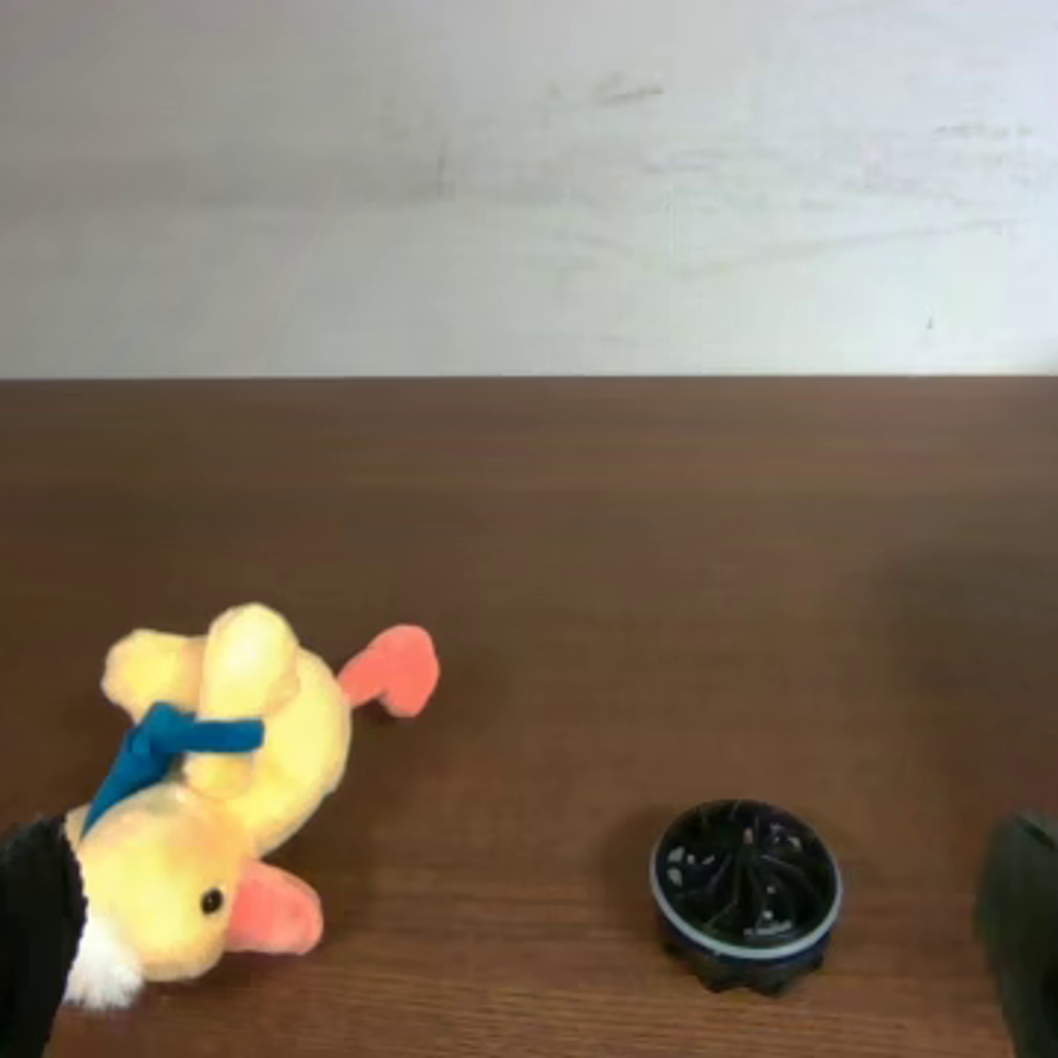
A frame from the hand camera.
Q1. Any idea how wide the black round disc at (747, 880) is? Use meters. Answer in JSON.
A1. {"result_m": 0.051}

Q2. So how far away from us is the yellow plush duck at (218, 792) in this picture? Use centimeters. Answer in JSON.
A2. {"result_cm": 26.9}

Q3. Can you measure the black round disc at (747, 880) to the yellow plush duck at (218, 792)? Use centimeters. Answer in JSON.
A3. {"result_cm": 15.0}

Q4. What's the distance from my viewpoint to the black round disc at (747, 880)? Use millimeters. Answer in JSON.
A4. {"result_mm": 264}

